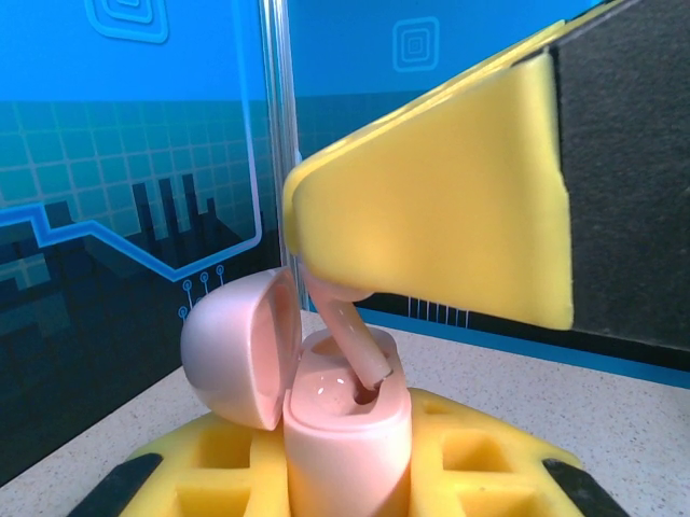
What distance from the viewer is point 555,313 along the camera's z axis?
0.176 ft

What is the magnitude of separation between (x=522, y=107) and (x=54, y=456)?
637mm

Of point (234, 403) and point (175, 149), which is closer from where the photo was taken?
point (234, 403)

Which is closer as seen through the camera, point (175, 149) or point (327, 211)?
point (327, 211)

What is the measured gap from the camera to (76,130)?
0.492m

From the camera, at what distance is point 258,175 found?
0.785 metres

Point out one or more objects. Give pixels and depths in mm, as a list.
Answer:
- pale pink charging case [347, 436]: 68 mm
- pale pink earbud [354, 343]: 79 mm

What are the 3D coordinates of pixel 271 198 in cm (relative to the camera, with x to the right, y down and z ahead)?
(-14.5, -11.6, 82.5)

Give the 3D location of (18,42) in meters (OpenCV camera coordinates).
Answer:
(-0.340, -0.225, 0.434)

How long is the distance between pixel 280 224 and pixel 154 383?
387 mm

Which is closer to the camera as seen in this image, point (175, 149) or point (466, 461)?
point (466, 461)

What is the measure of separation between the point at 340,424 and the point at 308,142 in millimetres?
775

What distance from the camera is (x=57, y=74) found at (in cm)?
46.9

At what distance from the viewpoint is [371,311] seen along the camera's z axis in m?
0.846

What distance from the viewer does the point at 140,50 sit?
55.2 cm

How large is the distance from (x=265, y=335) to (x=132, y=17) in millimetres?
619

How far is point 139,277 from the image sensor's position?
590 millimetres

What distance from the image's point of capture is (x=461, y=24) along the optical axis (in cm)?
61.7
